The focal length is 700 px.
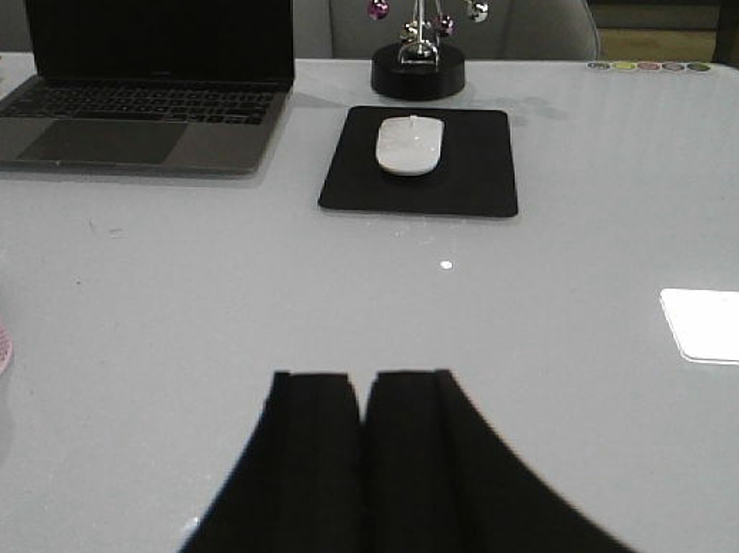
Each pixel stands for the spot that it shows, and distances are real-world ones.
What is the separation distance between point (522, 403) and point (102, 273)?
30.6 centimetres

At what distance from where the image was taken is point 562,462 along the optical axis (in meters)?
0.376

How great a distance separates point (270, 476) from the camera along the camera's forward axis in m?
0.087

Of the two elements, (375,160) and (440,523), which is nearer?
(440,523)

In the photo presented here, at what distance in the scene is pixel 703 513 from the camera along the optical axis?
352 mm

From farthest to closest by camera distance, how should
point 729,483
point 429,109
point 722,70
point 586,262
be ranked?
point 722,70, point 429,109, point 586,262, point 729,483

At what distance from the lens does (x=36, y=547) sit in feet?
1.107

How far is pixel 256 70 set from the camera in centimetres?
77.4

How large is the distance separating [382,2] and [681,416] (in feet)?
1.790

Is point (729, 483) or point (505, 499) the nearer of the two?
point (505, 499)

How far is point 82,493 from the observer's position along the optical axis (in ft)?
1.185

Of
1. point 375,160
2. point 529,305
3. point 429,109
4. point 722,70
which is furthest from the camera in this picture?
point 722,70

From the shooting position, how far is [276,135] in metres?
0.687

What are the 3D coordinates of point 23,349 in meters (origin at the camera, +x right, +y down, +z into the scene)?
(-0.218, 0.046, 0.445)

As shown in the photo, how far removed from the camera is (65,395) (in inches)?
16.28

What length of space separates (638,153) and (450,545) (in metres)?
0.632

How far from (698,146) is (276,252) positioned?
1.342 feet

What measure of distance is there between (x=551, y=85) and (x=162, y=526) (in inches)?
24.55

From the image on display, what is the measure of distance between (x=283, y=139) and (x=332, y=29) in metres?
0.408

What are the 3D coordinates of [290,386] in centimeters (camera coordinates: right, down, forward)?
(-1.2, 1.7, 10.7)

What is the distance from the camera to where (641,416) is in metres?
0.400

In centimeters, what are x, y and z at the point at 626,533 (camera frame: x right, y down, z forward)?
(12.0, 12.0, 34.4)

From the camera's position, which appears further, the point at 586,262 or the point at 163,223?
the point at 163,223
